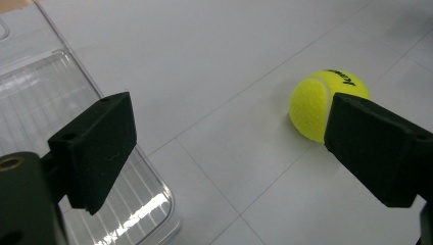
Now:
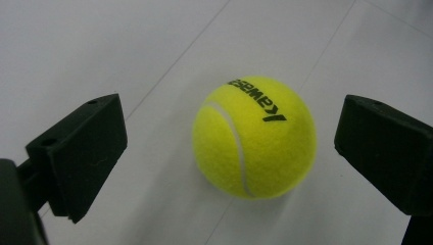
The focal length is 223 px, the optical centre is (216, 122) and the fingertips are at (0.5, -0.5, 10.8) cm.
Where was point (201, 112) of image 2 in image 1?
[303, 82]
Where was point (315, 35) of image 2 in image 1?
[369, 72]
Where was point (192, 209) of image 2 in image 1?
[277, 150]
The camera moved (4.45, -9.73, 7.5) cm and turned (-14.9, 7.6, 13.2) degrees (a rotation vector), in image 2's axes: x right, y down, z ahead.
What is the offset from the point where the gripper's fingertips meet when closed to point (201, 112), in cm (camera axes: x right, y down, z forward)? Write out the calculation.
Same point in image 1: (303, 82)
Lens distortion: small
Corrected for the turn = (303, 82) rotated by (14.9, -7.6, -13.2) degrees = (258, 4)
Shift in y = 4 − 112 = -108 px
Pixels from centre = 4 − 122 = -118 px
Depth = (focal length × move down − pixels from centre × move ahead) / shift = (223 × (-9.73) − (-118) × 7.5) / (-108) = (-2169.79 − (-885)) / (-108) = -1284.79 / (-108) = 11.9 cm
Right of the camera = (x − centre x) × depth / focal length = (201 − 216) × 11.9 / 223 = -0.8 cm
Down from the camera = (y − centre y) × depth / focal length = (112 − 122) × 11.9 / 223 = -0.5 cm
Offset = (right, down, depth) − fingertips = (-0.8, -0.5, 11.9) − (0.5, -0.5, 10.8) = (-1.3, 0.0, 1.1) cm
Between the fingers? maybe
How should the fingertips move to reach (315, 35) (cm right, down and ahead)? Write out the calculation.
Same point in image 1: (369, 72)
Lens distortion: small
Corrected for the turn = (369, 72) rotated by (14.9, -7.6, -13.2) degrees = (321, -20)
Shift in y = -20 − 35 = -55 px
Pixels from centre = -20 − 122 = -142 px
Depth = (focal length × move down − pixels from centre × move ahead) / shift = (223 × (-9.73) − (-142) × 7.5) / (-55) = (-2169.79 − (-1065)) / (-55) = -1104.79 / (-55) = 20.1 cm
Right of the camera = (x − centre x) × depth / focal length = (315 − 216) × 20.1 / 223 = 8.9 cm
Down from the camera = (y − centre y) × depth / focal length = (35 − 122) × 20.1 / 223 = -7.8 cm
Offset = (right, down, depth) − fingertips = (8.9, -7.8, 20.1) − (0.5, -0.5, 10.8) = (8.4, -7.3, 9.3) cm
Between the fingers? no
